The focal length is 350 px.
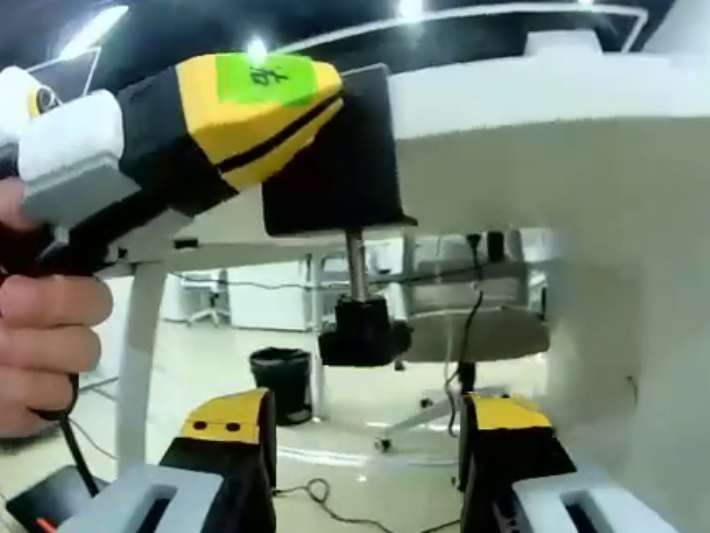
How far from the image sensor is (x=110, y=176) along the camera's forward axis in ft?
0.24

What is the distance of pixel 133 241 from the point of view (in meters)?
0.12

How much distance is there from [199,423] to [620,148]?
17.4cm

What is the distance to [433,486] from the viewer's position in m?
0.83

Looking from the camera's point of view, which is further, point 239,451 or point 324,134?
point 324,134

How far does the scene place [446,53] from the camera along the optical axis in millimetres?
3079

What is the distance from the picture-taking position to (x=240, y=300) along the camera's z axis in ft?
10.08

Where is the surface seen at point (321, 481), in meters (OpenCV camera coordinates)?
(-0.108, 0.658, 0.910)

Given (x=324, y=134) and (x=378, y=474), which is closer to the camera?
(x=324, y=134)

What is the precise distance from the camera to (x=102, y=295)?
0.11 m

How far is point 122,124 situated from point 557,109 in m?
0.13

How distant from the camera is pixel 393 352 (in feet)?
0.42

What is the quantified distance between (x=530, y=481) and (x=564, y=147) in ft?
0.36

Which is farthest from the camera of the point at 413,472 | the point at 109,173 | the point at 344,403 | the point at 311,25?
the point at 311,25

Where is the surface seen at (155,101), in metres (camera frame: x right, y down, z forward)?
(-0.054, -0.042, 0.074)

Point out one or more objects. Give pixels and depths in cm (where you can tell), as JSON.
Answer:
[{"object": "black fixture", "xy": [331, 170], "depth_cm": 11.0}, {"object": "white desk", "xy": [618, 186]}, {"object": "black retaining knob", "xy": [362, 331], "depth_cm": 12.7}]

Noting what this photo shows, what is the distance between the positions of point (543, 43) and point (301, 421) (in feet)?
11.48

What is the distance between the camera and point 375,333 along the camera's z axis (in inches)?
4.98
